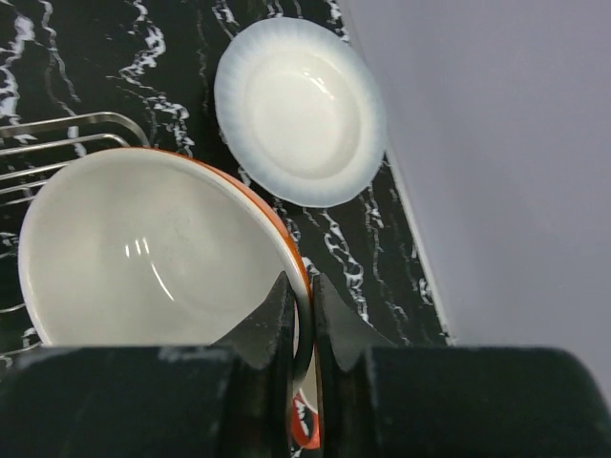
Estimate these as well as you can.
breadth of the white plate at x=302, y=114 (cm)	20.8
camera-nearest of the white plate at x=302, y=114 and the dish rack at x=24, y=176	dish rack
